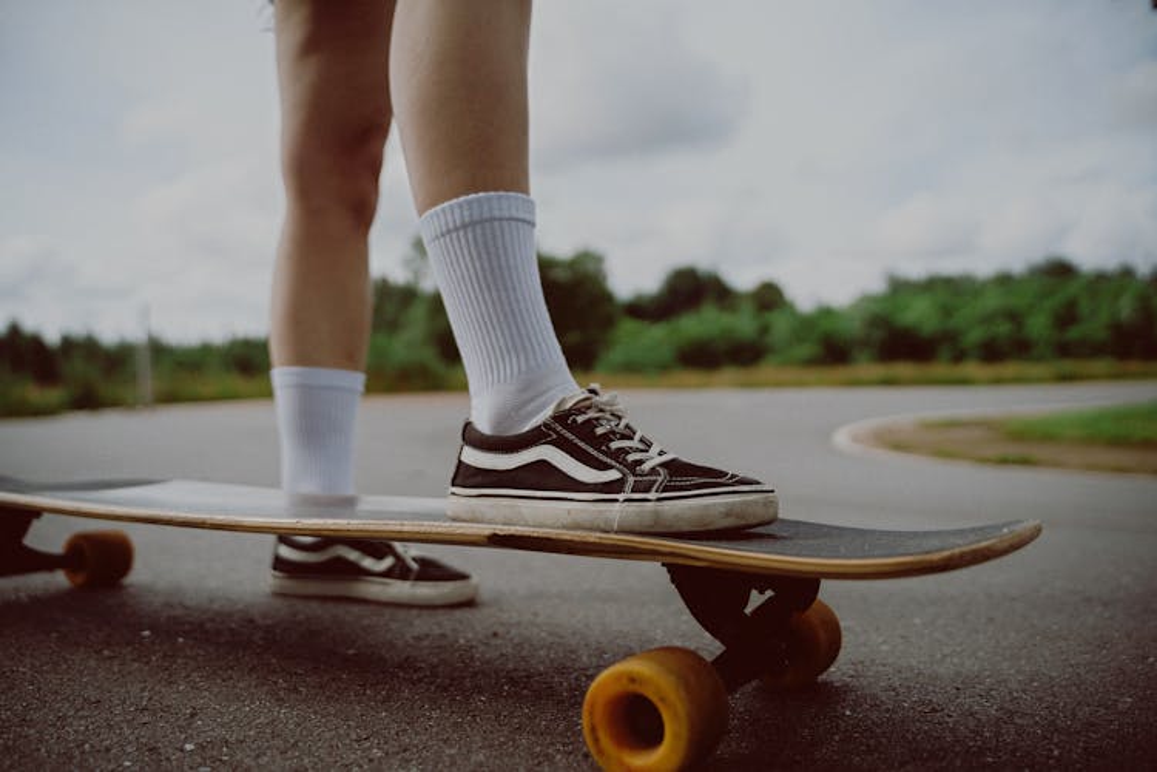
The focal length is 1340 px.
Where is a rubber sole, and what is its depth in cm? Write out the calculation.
Position in the image: (619, 511)
Edges: (446, 511), (776, 514)
Size in pixels = √((776 - 446)² + (514 - 511)²) = 330 px
Real size ≈ 24.2 cm
Depth = focal length × real size / size in pixels = 1340 × 24.2 / 330 = 98.3 cm
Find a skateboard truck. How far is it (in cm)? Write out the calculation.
Position in the image: (742, 624)
Edges: (665, 564), (789, 655)
Size in pixels = √((789 - 665)² + (655 - 564)²) = 154 px
Real size ≈ 11.1 cm
Depth = focal length × real size / size in pixels = 1340 × 11.1 / 154 = 96.6 cm
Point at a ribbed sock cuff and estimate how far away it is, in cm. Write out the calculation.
Position in the image: (475, 213)
Edges: (418, 224), (532, 201)
Size in pixels = √((532 - 418)² + (224 - 201)²) = 116 px
Real size ≈ 9.1 cm
Depth = focal length × real size / size in pixels = 1340 × 9.1 / 116 = 105.1 cm
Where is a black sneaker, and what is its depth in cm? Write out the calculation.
Position in the image: (596, 477)
Edges: (457, 465), (775, 499)
Size in pixels = √((775 - 457)² + (499 - 465)²) = 320 px
Real size ≈ 24.0 cm
Depth = focal length × real size / size in pixels = 1340 × 24.0 / 320 = 100.5 cm
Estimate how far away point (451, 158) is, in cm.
104.3
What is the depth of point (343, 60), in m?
1.370
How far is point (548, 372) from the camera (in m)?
1.054
